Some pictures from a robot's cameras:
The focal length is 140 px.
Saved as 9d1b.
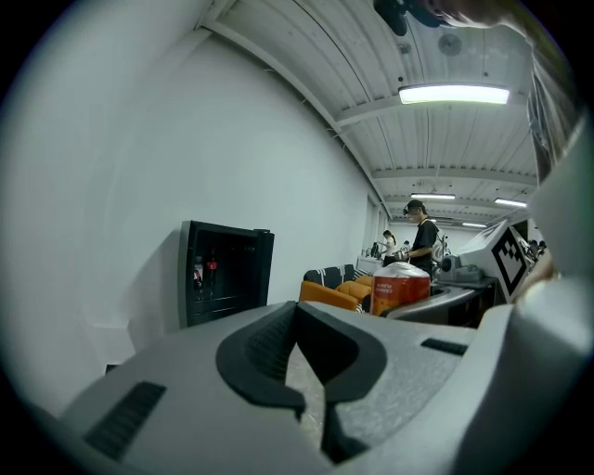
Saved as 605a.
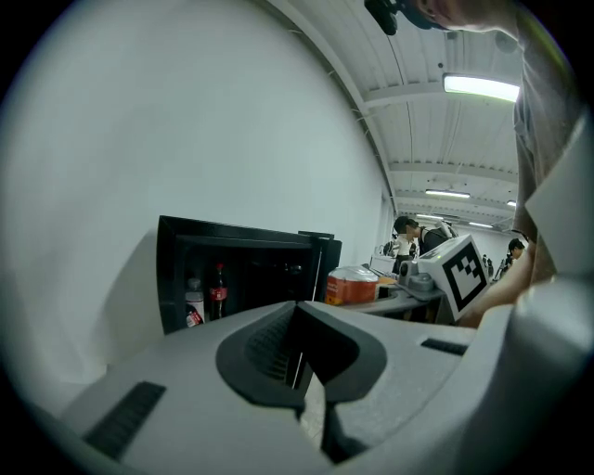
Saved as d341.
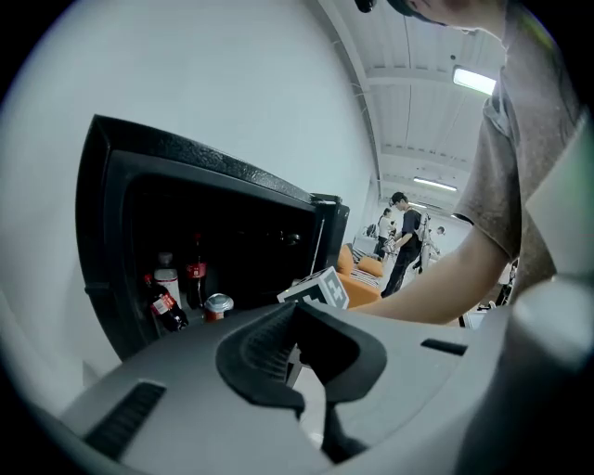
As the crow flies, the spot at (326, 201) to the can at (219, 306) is 0.3 m.
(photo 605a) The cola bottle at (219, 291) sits 0.4 m from the camera.
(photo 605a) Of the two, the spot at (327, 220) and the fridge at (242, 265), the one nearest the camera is the fridge at (242, 265).
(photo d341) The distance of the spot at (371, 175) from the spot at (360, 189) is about 1.0 m.
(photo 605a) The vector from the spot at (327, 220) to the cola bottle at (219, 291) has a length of 1.0 m.
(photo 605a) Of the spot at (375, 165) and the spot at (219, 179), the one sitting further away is the spot at (375, 165).
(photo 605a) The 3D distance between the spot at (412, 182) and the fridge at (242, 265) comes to 4.6 m.
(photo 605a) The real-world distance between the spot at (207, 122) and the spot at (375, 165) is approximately 3.0 m.
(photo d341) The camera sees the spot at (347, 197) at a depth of 1.9 m.
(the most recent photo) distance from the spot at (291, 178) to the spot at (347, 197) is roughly 1.3 m
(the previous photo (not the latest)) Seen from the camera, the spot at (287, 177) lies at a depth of 0.8 m.
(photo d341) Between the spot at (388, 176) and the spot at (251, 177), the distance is 5.1 m.
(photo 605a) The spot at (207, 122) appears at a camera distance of 0.4 m.
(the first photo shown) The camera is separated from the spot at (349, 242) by 2.7 m.
